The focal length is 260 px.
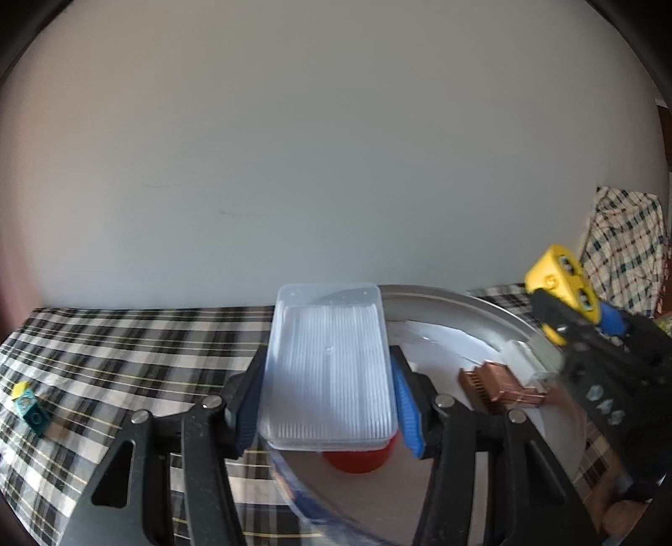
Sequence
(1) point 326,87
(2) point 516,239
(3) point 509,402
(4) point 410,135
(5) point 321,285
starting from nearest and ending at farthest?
(5) point 321,285, (3) point 509,402, (1) point 326,87, (4) point 410,135, (2) point 516,239

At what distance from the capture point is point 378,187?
0.322 meters

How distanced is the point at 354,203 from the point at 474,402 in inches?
10.77

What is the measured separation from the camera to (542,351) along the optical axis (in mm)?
180

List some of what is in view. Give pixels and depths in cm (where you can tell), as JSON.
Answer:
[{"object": "small teal block", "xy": [34, 414]}, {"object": "black-and-white checked cloth", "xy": [126, 357], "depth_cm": 23.3}, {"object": "clear plastic container", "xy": [328, 370]}, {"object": "round metal tray", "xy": [483, 307], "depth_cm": 25.2}]

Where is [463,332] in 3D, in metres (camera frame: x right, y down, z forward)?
(0.163, 0.055, 0.278)

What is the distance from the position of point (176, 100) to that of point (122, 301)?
32.2cm

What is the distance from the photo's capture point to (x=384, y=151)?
300 millimetres

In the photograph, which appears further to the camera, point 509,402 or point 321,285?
point 509,402

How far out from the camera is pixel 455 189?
335 mm

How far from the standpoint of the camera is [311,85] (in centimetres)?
24.8

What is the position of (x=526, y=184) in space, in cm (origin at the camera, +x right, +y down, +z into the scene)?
(36.5, -19.0, 34.3)

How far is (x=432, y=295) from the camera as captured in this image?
0.928 ft

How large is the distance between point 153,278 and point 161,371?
165mm

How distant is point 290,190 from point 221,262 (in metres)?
0.135

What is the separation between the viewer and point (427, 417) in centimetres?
6.9

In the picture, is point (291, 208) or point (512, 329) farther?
point (291, 208)

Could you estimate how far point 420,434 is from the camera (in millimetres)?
66
